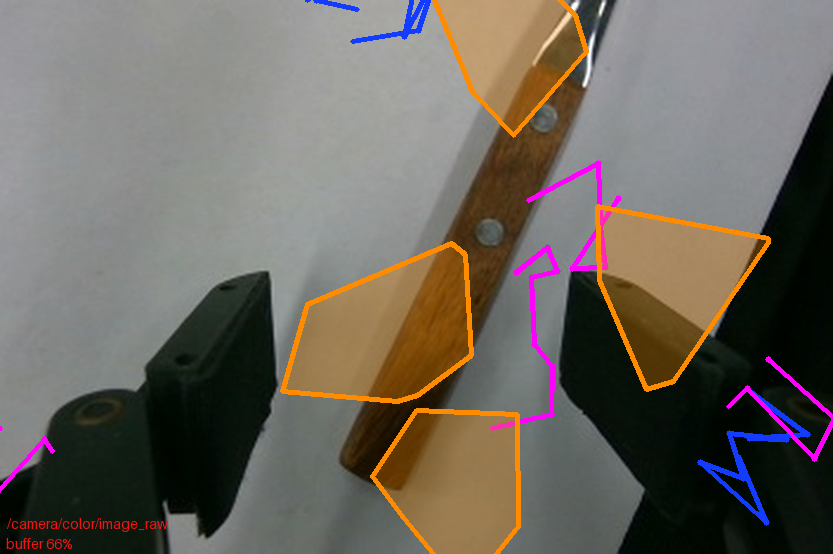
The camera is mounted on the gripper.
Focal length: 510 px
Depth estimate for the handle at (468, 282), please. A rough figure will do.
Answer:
In this image, the depth of the handle at (468, 282) is roughly 12cm.
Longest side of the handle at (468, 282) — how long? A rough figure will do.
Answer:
Lengthwise, the handle at (468, 282) comes in at around 10cm.
